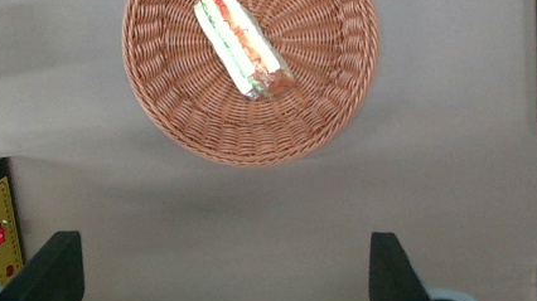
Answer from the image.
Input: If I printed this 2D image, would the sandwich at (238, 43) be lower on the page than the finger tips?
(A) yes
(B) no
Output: B
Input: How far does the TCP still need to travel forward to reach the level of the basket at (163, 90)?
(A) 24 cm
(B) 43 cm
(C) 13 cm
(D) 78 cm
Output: B
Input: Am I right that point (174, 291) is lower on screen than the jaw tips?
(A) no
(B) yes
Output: B
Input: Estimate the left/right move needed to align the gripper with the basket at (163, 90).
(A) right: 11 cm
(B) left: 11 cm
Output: B
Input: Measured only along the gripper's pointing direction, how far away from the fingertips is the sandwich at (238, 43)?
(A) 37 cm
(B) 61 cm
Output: A
